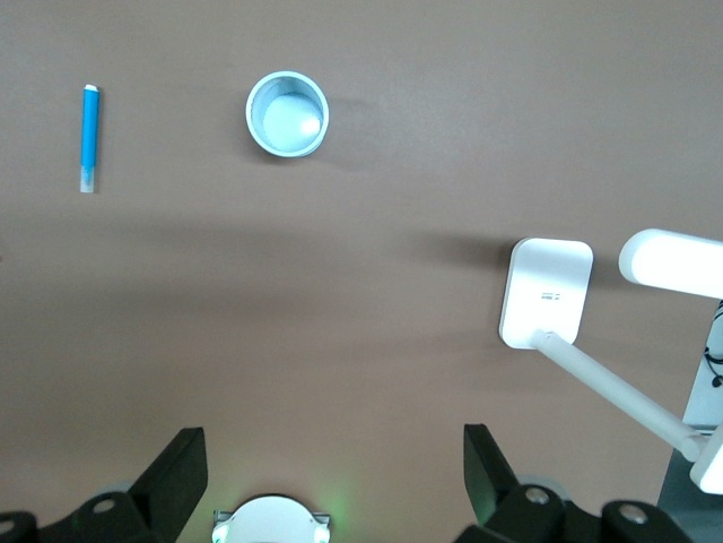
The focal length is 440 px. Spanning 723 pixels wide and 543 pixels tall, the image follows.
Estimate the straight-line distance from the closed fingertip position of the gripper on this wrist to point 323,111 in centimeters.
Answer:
39.7

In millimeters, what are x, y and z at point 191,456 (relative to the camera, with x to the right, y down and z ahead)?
(-54, 58, 137)

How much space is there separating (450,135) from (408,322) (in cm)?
27.3

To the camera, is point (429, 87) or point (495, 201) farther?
point (495, 201)

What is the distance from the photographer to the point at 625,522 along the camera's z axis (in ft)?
0.302

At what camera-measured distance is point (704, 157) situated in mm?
629

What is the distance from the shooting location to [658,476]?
0.761 meters

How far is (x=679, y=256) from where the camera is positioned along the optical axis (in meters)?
0.305

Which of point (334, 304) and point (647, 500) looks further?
point (647, 500)

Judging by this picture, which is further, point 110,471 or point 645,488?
point 645,488

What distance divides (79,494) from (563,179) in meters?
0.874

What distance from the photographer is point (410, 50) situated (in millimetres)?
562

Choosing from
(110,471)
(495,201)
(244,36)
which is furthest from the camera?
(110,471)

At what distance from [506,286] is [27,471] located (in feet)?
2.543

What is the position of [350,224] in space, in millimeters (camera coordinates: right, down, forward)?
(-19, -68, 610)

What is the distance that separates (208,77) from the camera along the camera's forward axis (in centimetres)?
54.9

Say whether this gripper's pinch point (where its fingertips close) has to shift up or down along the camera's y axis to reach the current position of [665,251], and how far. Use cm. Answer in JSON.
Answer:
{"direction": "up", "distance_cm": 7.5}

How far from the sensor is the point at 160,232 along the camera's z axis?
1.936 ft

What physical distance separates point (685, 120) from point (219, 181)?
0.655 metres

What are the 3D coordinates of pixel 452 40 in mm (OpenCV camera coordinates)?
(114, -302, 563)

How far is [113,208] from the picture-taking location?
1.894 ft

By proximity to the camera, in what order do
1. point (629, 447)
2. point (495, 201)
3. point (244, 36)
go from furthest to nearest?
point (629, 447)
point (495, 201)
point (244, 36)

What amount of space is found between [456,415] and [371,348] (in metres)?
0.184

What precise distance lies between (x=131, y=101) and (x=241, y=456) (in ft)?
1.748

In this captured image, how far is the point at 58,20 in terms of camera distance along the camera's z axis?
1.708 ft

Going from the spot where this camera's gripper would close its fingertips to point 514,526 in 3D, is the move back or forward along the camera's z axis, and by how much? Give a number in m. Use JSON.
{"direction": "back", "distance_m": 0.071}

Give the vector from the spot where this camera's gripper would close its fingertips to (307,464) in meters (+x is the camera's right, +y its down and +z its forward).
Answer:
(-0.079, 0.246, 0.534)
